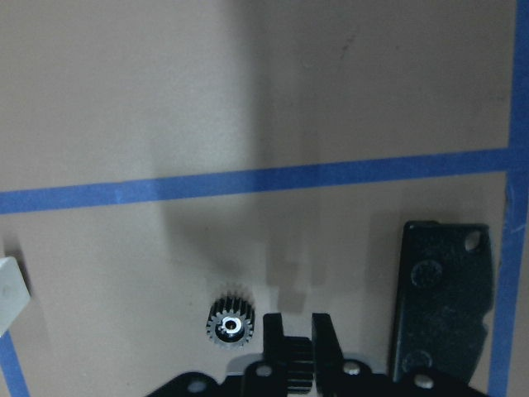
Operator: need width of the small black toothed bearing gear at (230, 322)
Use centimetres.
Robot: 2.1 cm.
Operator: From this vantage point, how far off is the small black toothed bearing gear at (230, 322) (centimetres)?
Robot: 17.7 cm.
